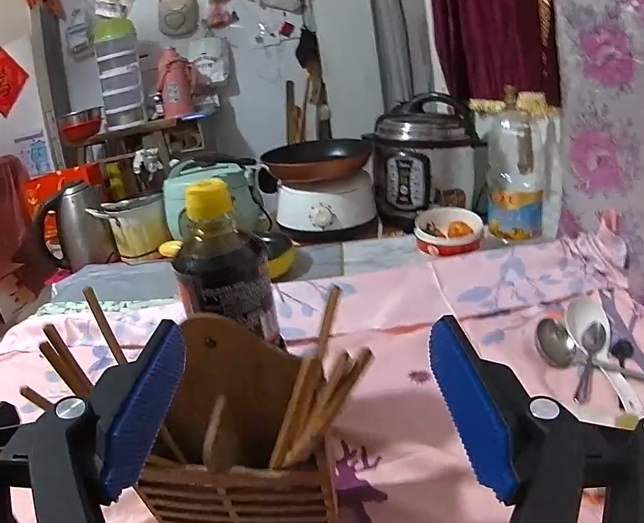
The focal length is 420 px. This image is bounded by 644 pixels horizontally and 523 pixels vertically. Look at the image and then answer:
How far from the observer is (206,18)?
2.041 meters

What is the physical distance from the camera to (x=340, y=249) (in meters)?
0.802

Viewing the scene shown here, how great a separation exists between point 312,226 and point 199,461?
2.017 feet

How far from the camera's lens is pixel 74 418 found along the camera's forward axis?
7.7cm

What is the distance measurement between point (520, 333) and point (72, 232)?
0.975m

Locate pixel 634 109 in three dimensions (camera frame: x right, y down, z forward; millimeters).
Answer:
(412, -183, 405)

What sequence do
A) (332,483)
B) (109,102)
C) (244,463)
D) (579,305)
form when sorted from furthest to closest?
(109,102) → (579,305) → (244,463) → (332,483)

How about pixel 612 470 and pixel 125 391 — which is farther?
pixel 125 391

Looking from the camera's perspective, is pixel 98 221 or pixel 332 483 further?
pixel 98 221

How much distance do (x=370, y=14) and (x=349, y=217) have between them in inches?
64.27

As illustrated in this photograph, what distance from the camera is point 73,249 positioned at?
91.1cm

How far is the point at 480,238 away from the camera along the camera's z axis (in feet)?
2.199

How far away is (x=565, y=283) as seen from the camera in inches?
21.57

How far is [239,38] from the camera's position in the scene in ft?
6.929

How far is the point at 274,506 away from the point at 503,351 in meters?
0.326

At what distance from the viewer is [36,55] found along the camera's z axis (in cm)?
175.6

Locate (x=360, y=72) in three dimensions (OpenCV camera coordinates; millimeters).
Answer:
(215, -1009, 2080)

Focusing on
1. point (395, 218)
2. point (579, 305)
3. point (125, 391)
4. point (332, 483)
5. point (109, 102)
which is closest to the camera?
point (125, 391)

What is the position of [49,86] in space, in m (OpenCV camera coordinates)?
(-1.616, -0.992, 1.920)

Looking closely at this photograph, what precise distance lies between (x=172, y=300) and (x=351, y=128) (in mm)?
1783

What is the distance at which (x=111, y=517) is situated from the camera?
0.973ft

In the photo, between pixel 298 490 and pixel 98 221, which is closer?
pixel 298 490

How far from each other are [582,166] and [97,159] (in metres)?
2.386
